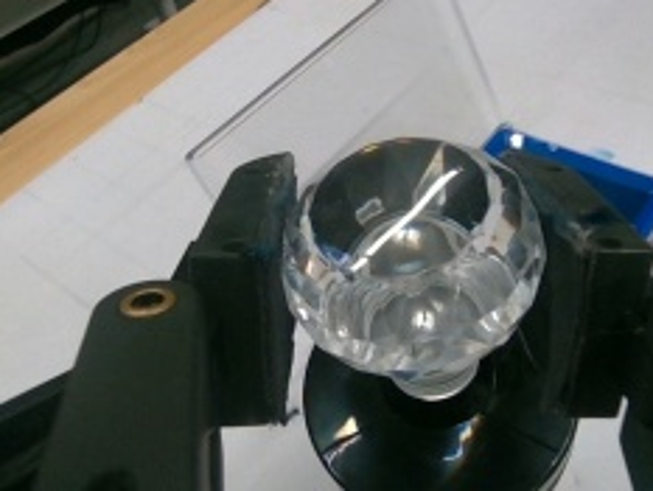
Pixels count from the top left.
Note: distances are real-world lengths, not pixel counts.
Measured point to point, point (253, 37) and point (200, 203) are 155mm apart.
From point (49, 267) to point (306, 127) it is 166mm.
Point (343, 447) lies at a distance from point (519, 99) of about 263mm.
The range from the camera to point (253, 37) is 417mm.
Point (519, 99) has a depth from the camera of 320mm.
